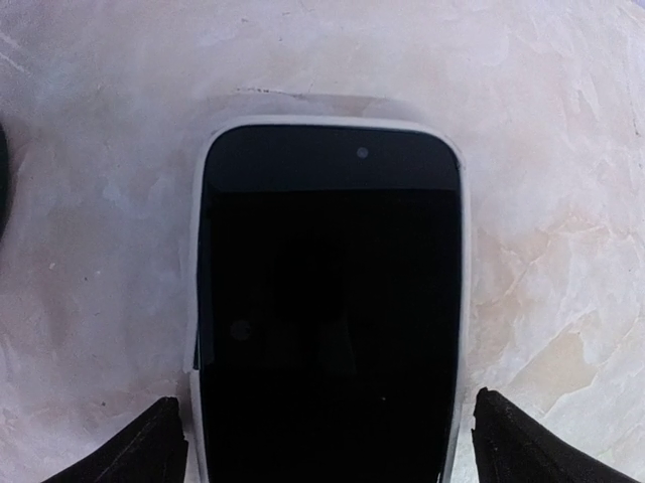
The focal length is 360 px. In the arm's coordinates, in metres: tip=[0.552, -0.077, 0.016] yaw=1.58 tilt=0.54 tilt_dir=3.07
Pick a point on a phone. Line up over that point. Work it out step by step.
Phone: at (330, 277)
Going straight down, the gripper lands at: (327, 416)
Gap right in the picture ~ 0.001 m
Gap up in the picture ~ 0.042 m
Picture right, in the arm's axes = (cos(yaw), sin(yaw)) = (cos(1.58), sin(1.58)) = (-0.009, 1.000)
Picture up, in the arm's axes = (-sin(yaw), cos(yaw)) = (-1.000, -0.009)
Move = gap right * picture right + gap up * picture up = 0.001 * (-0.009, 1.000) + 0.042 * (-1.000, -0.009) = (-0.042, 0.001) m
Target = tip + move = (0.552, -0.077) + (-0.042, 0.001) = (0.510, -0.076) m
Distance to move = sqrt((-0.042)**2 + 0.001**2) = 0.042 m
Lined up before the move (within 0.02 m)? 0.042 >= 0.02, so no
